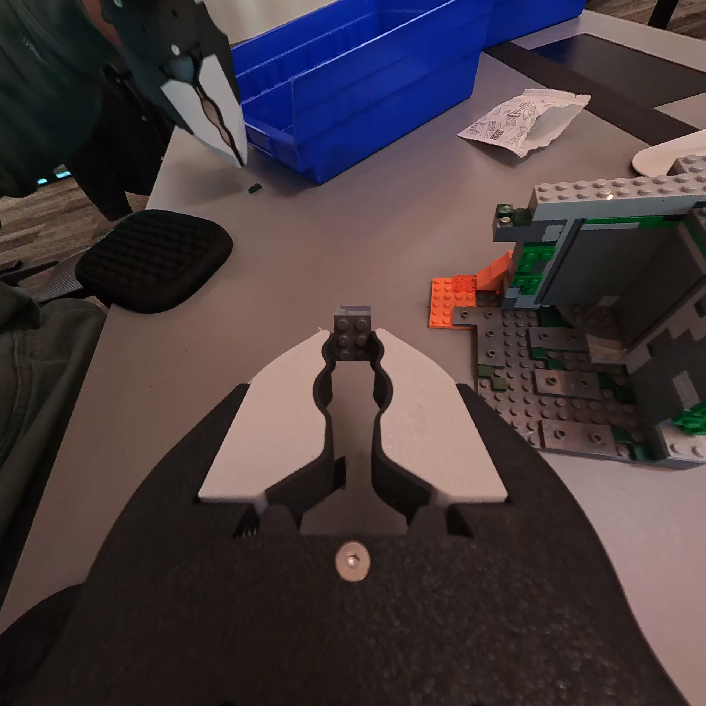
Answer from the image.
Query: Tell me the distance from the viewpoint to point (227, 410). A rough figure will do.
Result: about 0.08 m
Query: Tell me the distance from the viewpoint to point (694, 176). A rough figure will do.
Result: about 0.14 m
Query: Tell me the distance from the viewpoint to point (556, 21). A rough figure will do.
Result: about 0.49 m
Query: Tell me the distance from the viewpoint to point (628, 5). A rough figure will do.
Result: about 2.29 m
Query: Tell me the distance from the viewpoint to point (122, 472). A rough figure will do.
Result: about 0.20 m
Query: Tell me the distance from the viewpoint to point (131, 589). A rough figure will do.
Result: about 0.05 m
